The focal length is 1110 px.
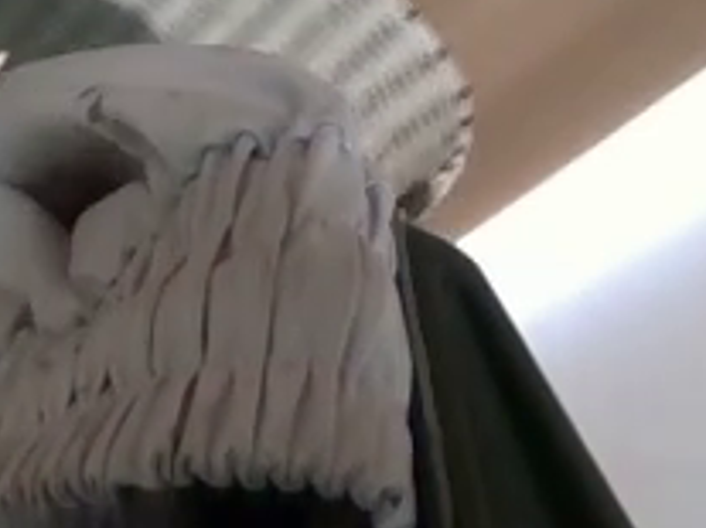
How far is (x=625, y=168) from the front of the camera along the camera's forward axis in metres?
0.996

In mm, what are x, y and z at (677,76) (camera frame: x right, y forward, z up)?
(278, 977, 160)

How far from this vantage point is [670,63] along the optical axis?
971 millimetres

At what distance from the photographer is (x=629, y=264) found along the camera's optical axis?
3.173ft

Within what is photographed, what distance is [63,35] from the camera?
2.464 ft

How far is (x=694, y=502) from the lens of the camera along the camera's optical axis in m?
0.854

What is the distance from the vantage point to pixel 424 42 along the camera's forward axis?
71.4 centimetres

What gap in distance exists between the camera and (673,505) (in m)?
0.865

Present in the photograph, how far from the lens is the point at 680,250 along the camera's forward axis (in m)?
0.931

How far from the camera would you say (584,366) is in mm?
971
